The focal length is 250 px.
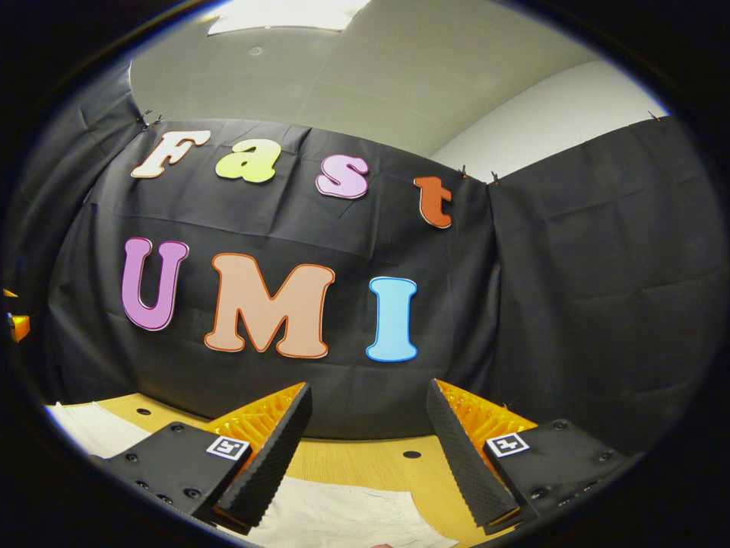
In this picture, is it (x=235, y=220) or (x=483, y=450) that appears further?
(x=235, y=220)

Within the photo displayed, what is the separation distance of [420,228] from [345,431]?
0.83 metres

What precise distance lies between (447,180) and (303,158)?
656 mm

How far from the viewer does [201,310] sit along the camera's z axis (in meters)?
0.56

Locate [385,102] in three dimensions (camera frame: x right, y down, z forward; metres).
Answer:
(0.166, -1.711, 1.628)

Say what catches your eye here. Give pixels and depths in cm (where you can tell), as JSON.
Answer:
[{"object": "trousers", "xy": [345, 518]}, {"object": "table", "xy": [353, 460], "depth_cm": 48.1}]

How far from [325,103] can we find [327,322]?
2.14 m

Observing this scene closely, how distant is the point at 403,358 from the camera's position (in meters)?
0.71

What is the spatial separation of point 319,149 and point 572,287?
1.14 metres

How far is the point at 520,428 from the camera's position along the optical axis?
7.8 cm

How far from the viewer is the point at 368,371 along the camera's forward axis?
66.8 centimetres

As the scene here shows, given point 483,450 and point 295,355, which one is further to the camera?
point 295,355

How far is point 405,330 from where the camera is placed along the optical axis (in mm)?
735

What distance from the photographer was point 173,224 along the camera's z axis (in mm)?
573

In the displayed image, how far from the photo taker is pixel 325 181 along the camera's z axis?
789mm

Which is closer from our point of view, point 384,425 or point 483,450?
point 483,450

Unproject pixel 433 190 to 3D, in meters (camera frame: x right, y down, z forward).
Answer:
(0.291, -0.404, 0.954)

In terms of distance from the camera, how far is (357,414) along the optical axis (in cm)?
62.1
